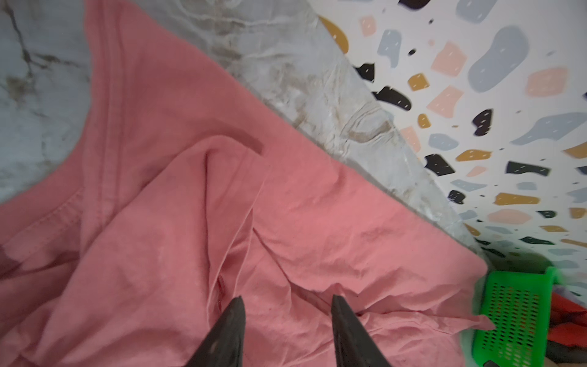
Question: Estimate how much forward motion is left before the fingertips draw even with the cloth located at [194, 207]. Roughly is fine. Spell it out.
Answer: seven centimetres

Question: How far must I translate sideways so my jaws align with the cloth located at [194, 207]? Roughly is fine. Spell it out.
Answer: left seven centimetres

